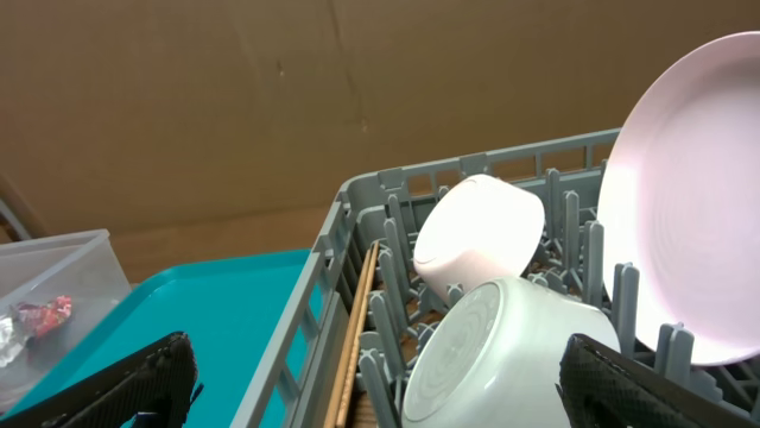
Q: which way to nudge the arm for the cup located at <499, 350>, left or right
A: right
Q: Please report the left/right offset of the wooden stick located at <355, 333> from the gripper. I need it in centimetres. No need to be exact.
A: 2 centimeters left
Q: How much approach distance remains between the fingertips and the wooden stick located at <355, 333>? I need it in centimetres. No need to be exact.
A: ~19 centimeters
